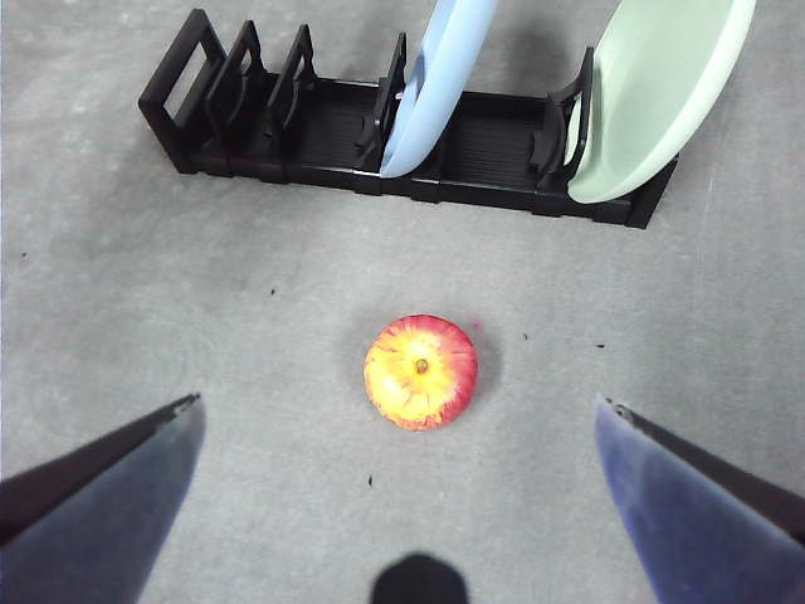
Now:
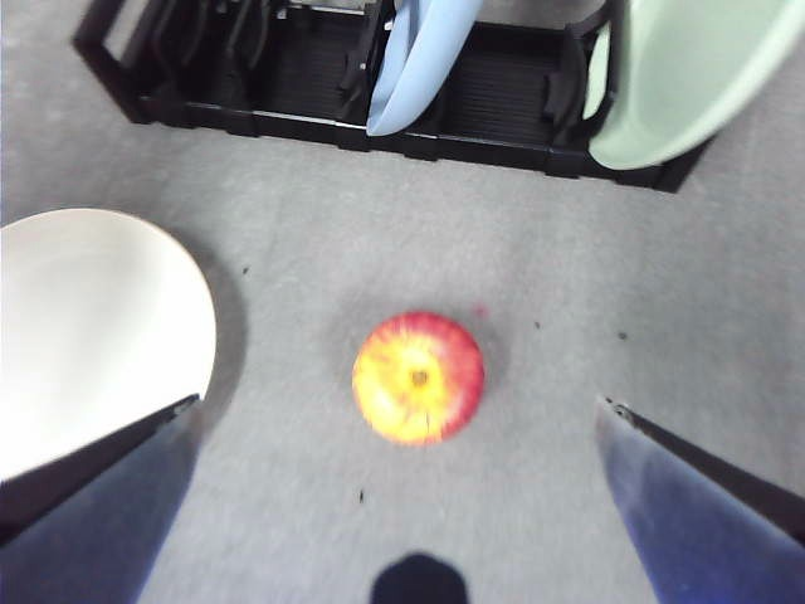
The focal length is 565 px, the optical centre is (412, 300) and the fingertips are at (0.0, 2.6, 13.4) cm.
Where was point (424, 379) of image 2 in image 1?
[425, 366]
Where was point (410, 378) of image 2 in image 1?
[413, 365]
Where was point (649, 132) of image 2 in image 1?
[617, 174]
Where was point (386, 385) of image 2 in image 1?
[393, 371]
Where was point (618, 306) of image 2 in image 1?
[596, 321]
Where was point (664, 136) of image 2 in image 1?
[626, 173]
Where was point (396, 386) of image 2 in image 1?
[402, 372]
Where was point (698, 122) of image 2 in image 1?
[650, 158]
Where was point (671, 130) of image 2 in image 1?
[631, 167]
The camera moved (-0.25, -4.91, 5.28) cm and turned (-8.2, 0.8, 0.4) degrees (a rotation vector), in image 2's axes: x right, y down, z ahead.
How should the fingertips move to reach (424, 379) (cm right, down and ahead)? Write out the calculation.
Same point in image 1: (425, 366)
Lens distortion: small
Without the rotation = (425, 366) rotated by (8.2, -0.8, -0.4) degrees = (417, 285)
Parallax in y = 285 - 379 = -94 px
Pixels from centre = 285 - 300 = -15 px
Depth = (focal length × move down - pixels from centre × move ahead) / parallax = (565 × (-4.91) - (-15) × 5.28) / (-94) = (-2774.15 - (-79.2)) / (-94) = -2694.95 / (-94) = 28.7 cm
Right of the camera = (x - centre x) × depth / focal length = (424 - 412) × 28.7 / 565 = 0.6 cm
Down from the camera = (y - centre y) × depth / focal length = (379 - 300) × 28.7 / 565 = 4.0 cm
From the fingertips = (right, down, depth) - fingertips = (0.6, 4.0, 28.7) - (0.0, 2.6, 13.4) = (0.6, 1.4, 15.3) cm
Between the fingers? no
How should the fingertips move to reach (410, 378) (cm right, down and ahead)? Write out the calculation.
Same point in image 1: (413, 365)
Lens distortion: small
Without the rotation = (413, 365) rotated by (8.2, -0.8, -0.4) degrees = (405, 284)
Parallax in y = 284 - 378 = -94 px
Pixels from centre = 284 - 300 = -16 px
Depth = (focal length × move down - pixels from centre × move ahead) / parallax = (565 × (-4.91) - (-16) × 5.28) / (-94) = (-2774.15 - (-84.48)) / (-94) = -2689.67 / (-94) = 28.6 cm
Right of the camera = (x - centre x) × depth / focal length = (410 - 412) × 28.6 / 565 = -0.1 cm
Down from the camera = (y - centre y) × depth / focal length = (378 - 300) × 28.6 / 565 = 3.9 cm
From the fingertips = (right, down, depth) - fingertips = (-0.1, 3.9, 28.6) - (0.0, 2.6, 13.4) = (-0.1, 1.3, 15.2) cm
Between the fingers? no
